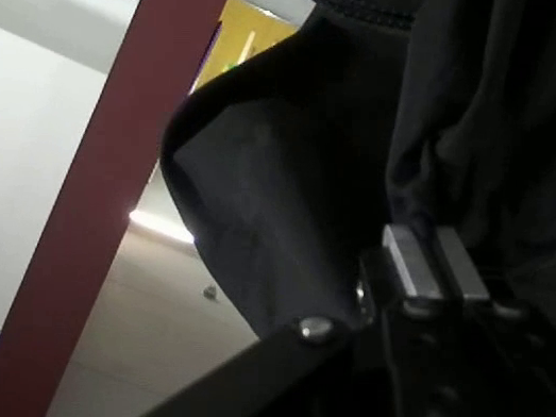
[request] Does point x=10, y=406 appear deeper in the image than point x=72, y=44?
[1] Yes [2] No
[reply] [2] No
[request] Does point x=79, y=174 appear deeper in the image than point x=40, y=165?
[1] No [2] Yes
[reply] [1] No
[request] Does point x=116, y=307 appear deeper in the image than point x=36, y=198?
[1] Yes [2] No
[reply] [1] Yes
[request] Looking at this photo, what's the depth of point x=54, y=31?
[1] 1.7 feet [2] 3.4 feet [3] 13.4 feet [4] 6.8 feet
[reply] [4] 6.8 feet
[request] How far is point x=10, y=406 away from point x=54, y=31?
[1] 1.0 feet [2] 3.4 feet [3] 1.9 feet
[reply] [2] 3.4 feet
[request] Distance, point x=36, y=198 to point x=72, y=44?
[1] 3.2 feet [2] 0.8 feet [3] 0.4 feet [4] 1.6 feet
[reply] [4] 1.6 feet
